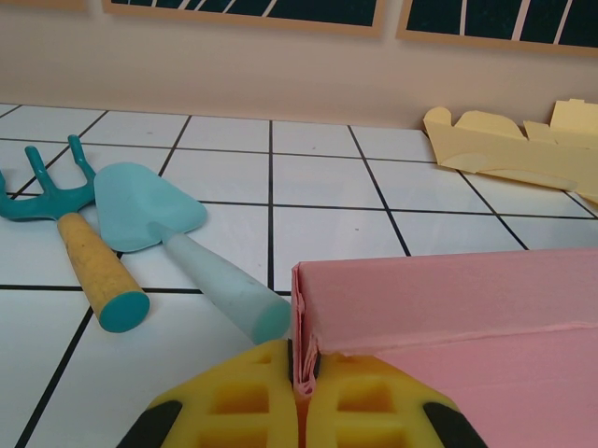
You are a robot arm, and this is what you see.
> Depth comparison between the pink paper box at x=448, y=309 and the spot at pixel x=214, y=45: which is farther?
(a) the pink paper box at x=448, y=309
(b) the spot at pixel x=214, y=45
(b)
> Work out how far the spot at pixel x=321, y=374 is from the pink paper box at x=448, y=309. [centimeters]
3.2 cm
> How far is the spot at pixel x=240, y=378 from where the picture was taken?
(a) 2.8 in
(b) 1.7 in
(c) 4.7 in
(a)
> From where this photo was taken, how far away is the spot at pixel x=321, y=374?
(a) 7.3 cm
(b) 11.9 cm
(a)
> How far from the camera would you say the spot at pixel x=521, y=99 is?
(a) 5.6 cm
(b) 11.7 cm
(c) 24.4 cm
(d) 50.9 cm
(d)
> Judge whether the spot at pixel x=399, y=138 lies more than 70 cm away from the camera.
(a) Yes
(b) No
(b)
